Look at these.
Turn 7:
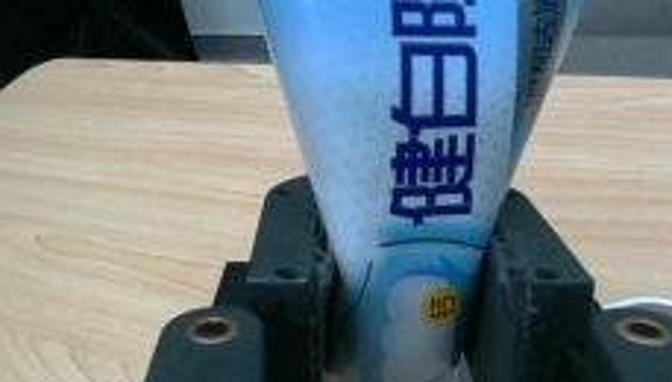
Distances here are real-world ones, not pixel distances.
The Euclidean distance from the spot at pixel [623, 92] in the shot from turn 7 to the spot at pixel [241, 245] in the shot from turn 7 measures 21.9 cm.
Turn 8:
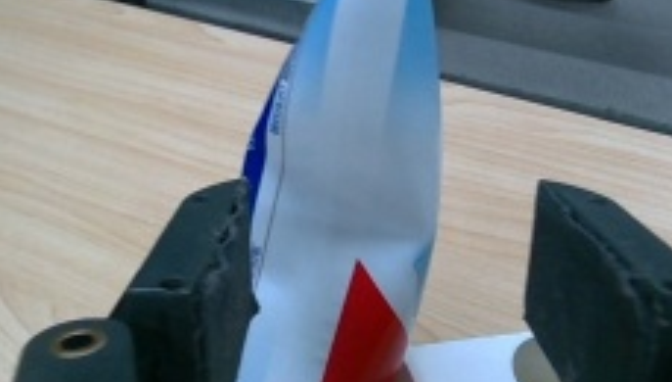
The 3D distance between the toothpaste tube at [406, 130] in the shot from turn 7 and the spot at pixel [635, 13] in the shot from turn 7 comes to 178.6 cm.
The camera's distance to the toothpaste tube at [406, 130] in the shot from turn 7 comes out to 7.6 cm.
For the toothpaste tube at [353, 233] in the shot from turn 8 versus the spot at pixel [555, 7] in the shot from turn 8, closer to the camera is the toothpaste tube at [353, 233] in the shot from turn 8.
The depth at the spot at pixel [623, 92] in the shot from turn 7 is 34.4 cm.
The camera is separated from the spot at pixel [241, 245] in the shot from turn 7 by 30.8 cm.
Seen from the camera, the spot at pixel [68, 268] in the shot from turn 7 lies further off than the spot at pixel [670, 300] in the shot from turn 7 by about 7.7 cm.
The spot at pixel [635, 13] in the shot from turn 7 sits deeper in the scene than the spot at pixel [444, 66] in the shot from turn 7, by 155.4 cm.
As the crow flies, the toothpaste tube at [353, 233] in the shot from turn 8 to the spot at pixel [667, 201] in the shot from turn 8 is 28.4 cm.
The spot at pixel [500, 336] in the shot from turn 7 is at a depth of 8.0 cm.
